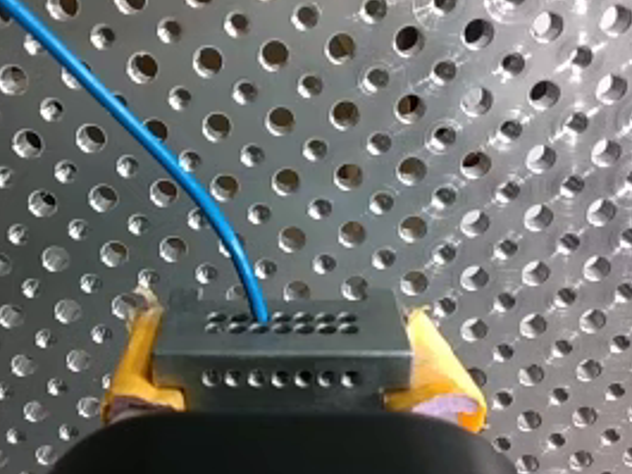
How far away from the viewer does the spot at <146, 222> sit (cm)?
24
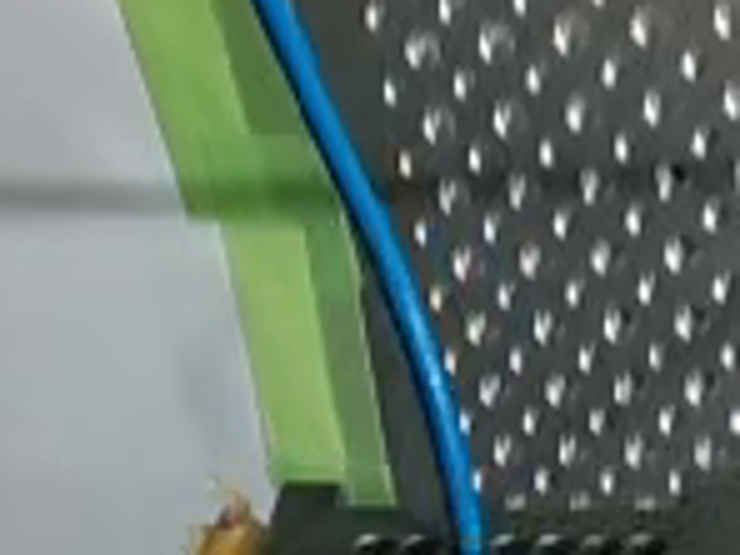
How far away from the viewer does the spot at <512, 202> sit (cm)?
39
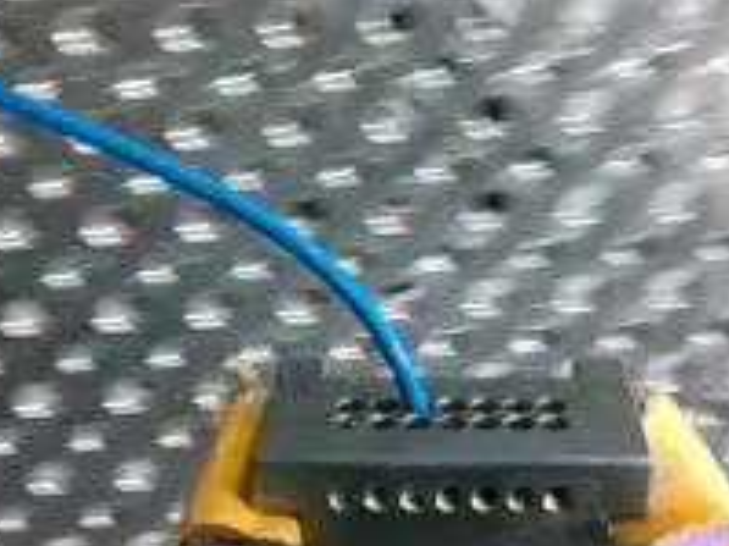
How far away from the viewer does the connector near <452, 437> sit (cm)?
11
